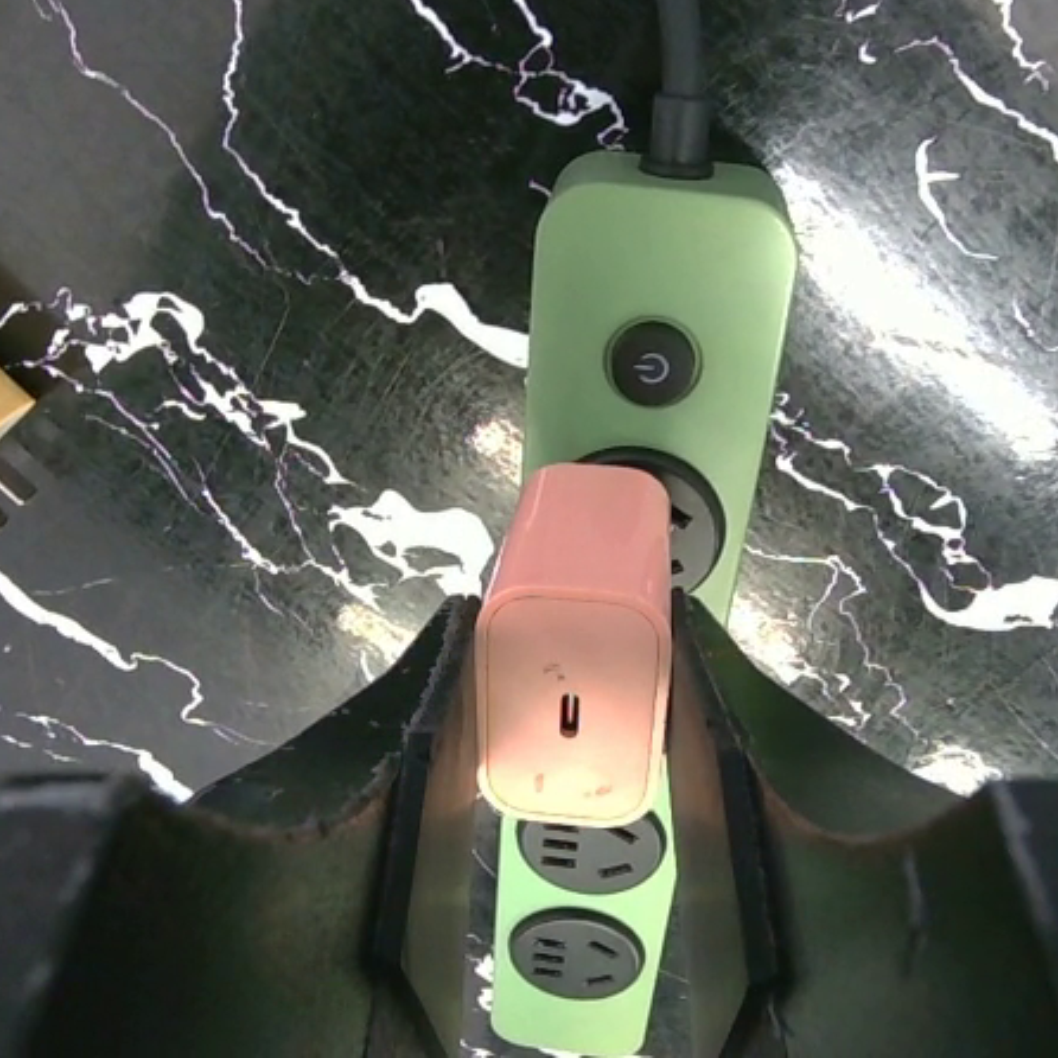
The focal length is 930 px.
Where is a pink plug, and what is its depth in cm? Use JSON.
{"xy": [572, 629], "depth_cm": 13.0}
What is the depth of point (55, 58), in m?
0.179
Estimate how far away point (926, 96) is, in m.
0.168
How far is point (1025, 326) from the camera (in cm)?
18.6
